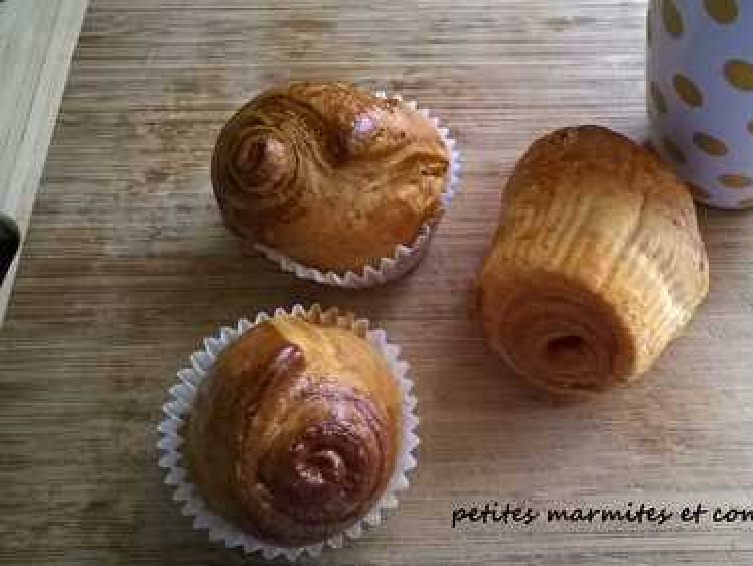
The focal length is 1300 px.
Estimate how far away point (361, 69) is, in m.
0.44
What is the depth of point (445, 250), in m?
0.41
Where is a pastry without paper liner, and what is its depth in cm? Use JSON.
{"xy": [590, 262], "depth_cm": 34.1}
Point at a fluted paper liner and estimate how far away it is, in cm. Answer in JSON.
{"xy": [186, 405], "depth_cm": 37.5}
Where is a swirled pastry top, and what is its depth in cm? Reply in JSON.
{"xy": [329, 174], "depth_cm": 36.9}
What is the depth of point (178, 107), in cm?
43.3
